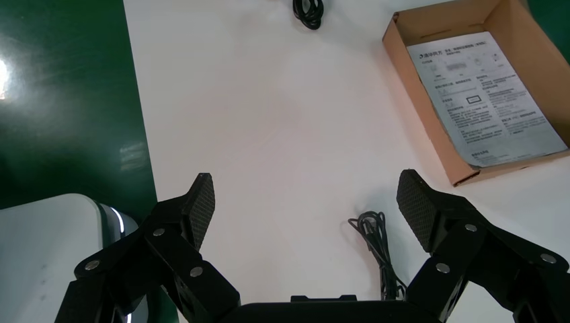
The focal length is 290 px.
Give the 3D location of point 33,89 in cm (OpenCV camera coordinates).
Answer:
(-104.0, -30.7, 119.0)

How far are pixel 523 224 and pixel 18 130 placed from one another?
1547 mm

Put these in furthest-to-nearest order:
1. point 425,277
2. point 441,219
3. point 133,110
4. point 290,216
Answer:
point 133,110 > point 290,216 > point 441,219 > point 425,277

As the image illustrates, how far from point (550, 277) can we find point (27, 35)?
182.5cm

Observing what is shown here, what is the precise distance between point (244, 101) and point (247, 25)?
0.137 meters

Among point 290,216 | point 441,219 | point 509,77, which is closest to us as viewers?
point 441,219

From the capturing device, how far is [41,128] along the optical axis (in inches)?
44.48

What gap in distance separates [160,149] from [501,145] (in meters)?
0.439

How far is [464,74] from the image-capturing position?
16.55 inches

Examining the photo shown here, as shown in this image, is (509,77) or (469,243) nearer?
(469,243)

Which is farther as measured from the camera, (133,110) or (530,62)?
(133,110)

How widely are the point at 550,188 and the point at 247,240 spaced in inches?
15.10

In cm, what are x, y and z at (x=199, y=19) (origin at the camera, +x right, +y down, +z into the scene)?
(-13.3, -22.2, 44.6)

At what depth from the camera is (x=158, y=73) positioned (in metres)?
0.407

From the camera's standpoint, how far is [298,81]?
41.1cm

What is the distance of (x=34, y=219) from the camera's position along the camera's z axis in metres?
0.633

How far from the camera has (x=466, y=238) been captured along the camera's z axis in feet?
0.301

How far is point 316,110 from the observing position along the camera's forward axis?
0.395m

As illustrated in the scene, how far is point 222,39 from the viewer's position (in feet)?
1.420

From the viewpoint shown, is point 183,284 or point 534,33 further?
point 534,33

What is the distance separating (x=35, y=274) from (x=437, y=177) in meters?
0.770

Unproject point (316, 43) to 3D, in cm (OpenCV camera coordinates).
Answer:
(4.4, -18.1, 43.6)

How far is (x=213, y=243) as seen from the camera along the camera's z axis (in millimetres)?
330
